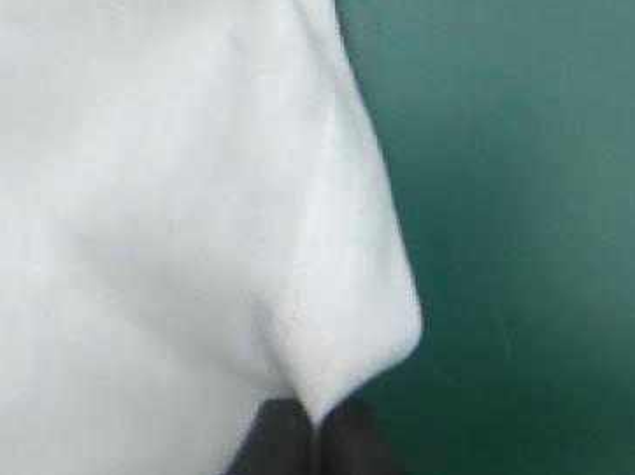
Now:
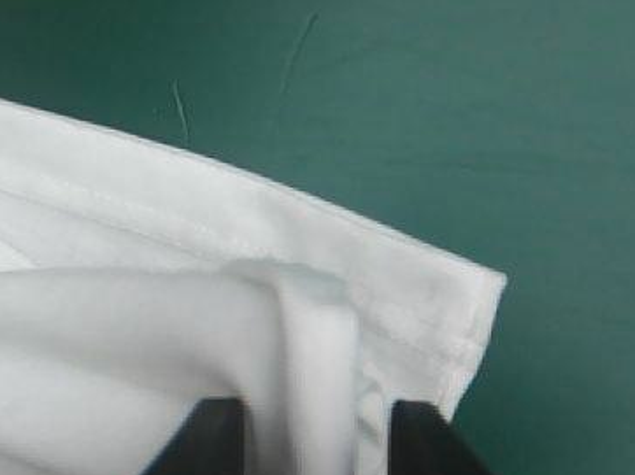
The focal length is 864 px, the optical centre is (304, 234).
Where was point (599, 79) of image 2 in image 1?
out of view
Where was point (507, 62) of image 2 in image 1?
out of view
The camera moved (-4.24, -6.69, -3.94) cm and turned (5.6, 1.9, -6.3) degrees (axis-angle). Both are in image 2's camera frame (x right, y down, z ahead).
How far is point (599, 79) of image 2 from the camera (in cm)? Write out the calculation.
In image 1: out of view, so can't triangulate
Estimated depth ~ 19.7 cm
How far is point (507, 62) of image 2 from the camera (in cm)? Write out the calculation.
In image 1: out of view, so can't triangulate
Estimated depth ~ 20.0 cm
